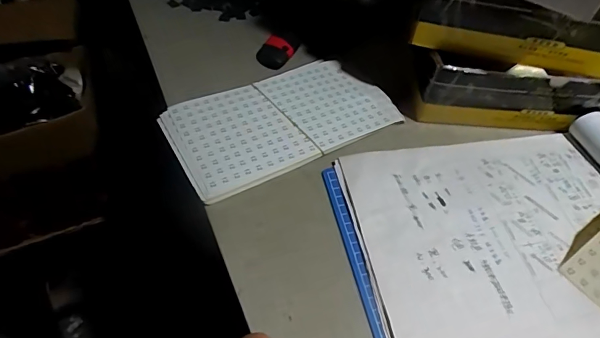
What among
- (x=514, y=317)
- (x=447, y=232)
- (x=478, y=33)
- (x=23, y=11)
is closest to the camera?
(x=514, y=317)

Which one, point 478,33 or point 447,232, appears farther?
point 478,33

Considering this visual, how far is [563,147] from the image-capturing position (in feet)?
1.411

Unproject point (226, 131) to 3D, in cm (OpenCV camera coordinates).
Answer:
(-7.5, -3.8, 41.6)

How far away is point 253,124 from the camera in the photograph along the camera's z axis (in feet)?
1.395

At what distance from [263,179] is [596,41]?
33.5 centimetres

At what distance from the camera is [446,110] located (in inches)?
17.52

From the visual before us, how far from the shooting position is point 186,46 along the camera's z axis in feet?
1.786

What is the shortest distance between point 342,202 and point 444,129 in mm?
164

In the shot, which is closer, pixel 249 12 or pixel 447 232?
pixel 447 232

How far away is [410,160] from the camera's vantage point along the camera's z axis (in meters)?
0.414

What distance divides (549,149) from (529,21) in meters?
0.135

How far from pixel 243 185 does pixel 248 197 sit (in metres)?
0.013

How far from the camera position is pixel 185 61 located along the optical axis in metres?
0.554

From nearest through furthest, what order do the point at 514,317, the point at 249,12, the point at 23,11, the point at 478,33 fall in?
the point at 514,317
the point at 478,33
the point at 249,12
the point at 23,11

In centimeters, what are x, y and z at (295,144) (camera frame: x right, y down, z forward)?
(-0.5, -2.4, 41.1)

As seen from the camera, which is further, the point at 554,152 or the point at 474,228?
the point at 554,152

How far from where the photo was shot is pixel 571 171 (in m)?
0.410

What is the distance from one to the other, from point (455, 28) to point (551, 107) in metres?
0.140

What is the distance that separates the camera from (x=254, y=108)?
0.438 metres

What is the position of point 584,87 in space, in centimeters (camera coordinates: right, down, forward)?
(28.6, -8.2, 41.1)

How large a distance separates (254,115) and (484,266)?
0.260 metres

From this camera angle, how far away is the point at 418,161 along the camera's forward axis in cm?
41.5
